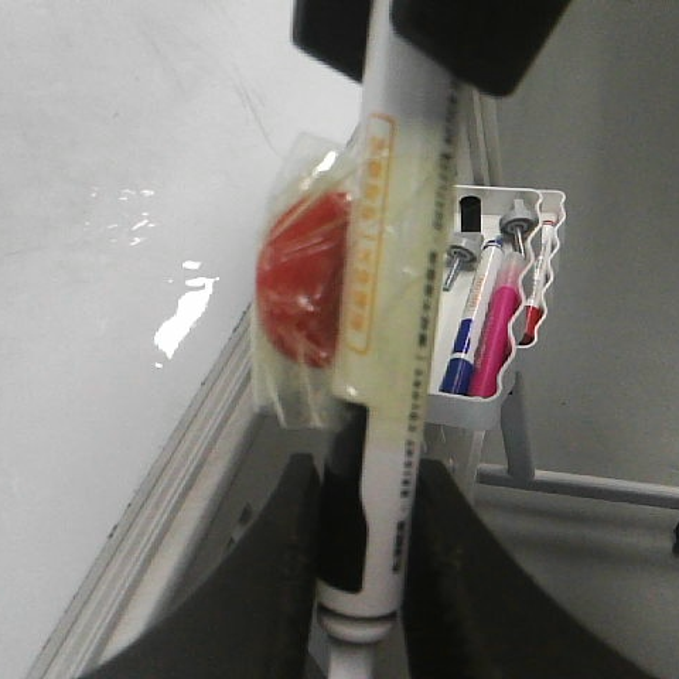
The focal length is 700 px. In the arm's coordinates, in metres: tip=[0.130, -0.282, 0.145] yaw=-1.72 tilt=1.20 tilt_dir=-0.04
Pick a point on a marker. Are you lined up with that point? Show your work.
Marker: pixel (456, 382)
Spot straight below the gripper: (364, 509)
Offset right in the picture ~ 0.002 m
Offset up in the picture ~ 0.203 m
Picture right, in the arm's axes = (cos(yaw), sin(yaw)) = (cos(-1.72), sin(-1.72)) = (-0.149, -0.989)
Picture up, in the arm's axes = (-sin(yaw), cos(yaw)) = (0.989, -0.149)
Move = offset right * picture right + offset up * picture up = 0.002 * (-0.149, -0.989) + 0.203 * (0.989, -0.149) = (0.200, -0.032) m
New position = tip + move = (0.130, -0.282) + (0.200, -0.032) = (0.330, -0.314) m
Length of the move = sqrt(0.200**2 + (-0.032)**2) = 0.203 m
Lined up (within 0.02 m)? 0.203 >= 0.02, so no
